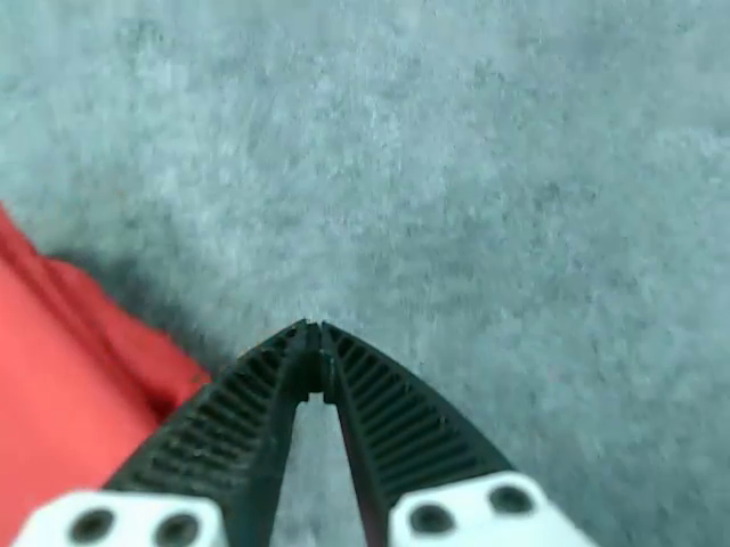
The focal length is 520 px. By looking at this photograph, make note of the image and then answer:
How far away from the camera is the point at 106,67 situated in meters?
0.17

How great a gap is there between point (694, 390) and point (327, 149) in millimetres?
143

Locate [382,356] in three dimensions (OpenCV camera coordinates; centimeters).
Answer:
(0.6, 2.0, 11.8)

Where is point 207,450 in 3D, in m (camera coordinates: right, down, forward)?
(-0.026, 0.031, 0.089)

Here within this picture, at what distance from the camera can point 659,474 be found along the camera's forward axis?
164mm

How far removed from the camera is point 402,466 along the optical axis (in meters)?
0.09

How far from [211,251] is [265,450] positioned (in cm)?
9.0

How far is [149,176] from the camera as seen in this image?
169mm

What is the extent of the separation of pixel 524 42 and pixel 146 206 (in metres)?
0.14

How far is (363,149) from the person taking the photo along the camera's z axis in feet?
0.57

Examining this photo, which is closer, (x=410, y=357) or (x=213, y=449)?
(x=213, y=449)

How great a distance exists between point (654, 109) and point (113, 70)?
0.603 ft

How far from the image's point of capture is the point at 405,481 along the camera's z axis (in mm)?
85

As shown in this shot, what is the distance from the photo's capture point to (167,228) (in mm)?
168

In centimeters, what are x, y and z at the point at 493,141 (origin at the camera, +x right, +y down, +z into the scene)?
(4.6, -4.3, 17.7)

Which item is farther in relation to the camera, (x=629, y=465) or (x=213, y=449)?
(x=629, y=465)

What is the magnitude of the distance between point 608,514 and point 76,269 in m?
0.18

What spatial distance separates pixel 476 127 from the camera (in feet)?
0.58

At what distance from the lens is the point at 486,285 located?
0.562ft

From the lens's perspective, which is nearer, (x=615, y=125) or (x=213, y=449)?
(x=213, y=449)

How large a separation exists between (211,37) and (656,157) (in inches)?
6.14
